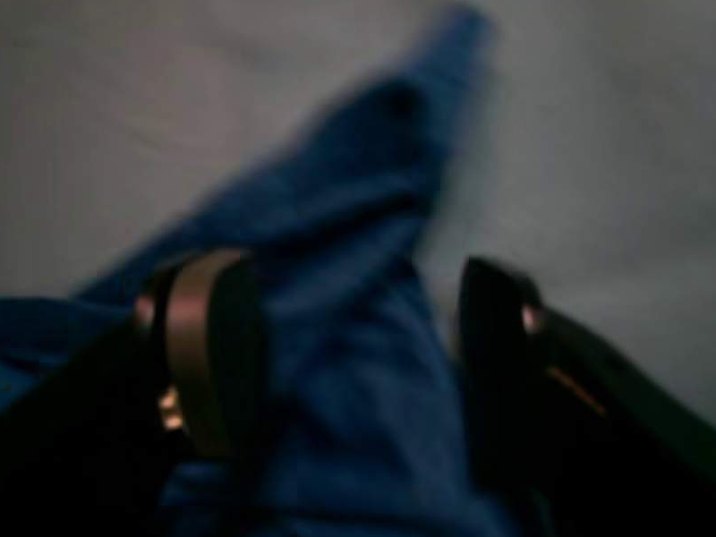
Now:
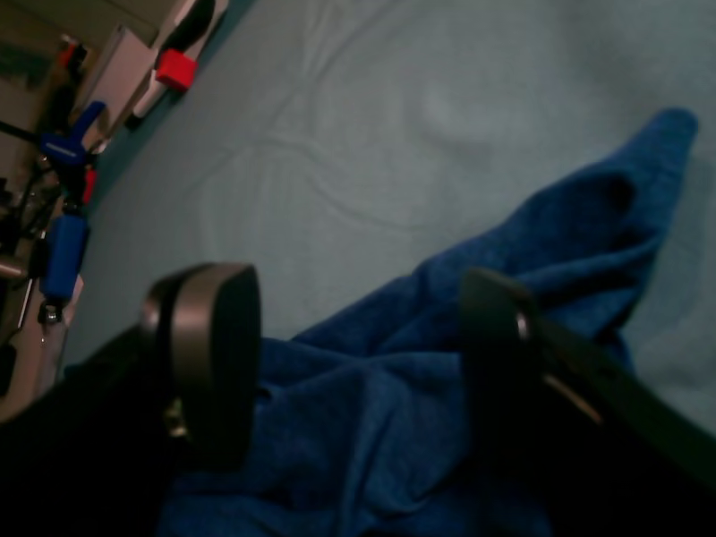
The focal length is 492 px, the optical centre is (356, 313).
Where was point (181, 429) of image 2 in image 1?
on the gripper
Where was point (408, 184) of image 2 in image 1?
[189, 95]
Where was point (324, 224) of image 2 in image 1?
[97, 147]
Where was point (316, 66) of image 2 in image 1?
out of view
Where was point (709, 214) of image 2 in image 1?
[492, 124]
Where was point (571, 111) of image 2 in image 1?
[358, 3]
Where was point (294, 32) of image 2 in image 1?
out of view
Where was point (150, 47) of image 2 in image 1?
out of view
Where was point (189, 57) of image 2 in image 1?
out of view
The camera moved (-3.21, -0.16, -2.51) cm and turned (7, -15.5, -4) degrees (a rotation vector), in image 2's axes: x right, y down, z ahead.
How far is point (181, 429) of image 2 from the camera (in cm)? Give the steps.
Same point in image 1: it moves with the camera, so can't triangulate
Depth ≈ 8.5 cm
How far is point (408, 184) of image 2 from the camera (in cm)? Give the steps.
Same point in image 1: (189, 95)
Lens distortion: small
Corrected for the turn = (189, 95) rotated by (-7, 15.5, 4) degrees = (344, 166)
Disparity in x = 344 - 408 = -64 px
Pixels from centre = 344 - 356 = -12 px
Depth = (focal length · move right - pixels from centre · move ahead) / disparity = (492 · (-3.21) - (-12) · (-2.51)) / (-64) = (-1579.32 - 30.12) / (-64) = -1609.44 / (-64) = 25.1 cm
